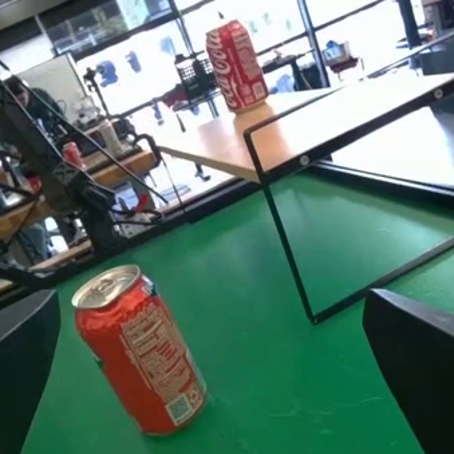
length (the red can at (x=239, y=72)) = 11.4 centimeters
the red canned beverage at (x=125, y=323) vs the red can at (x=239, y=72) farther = the red can
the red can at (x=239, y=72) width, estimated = 6.0 centimeters
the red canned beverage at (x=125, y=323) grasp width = 6.2 centimeters
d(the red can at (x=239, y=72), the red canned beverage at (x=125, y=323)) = 42.8 centimeters
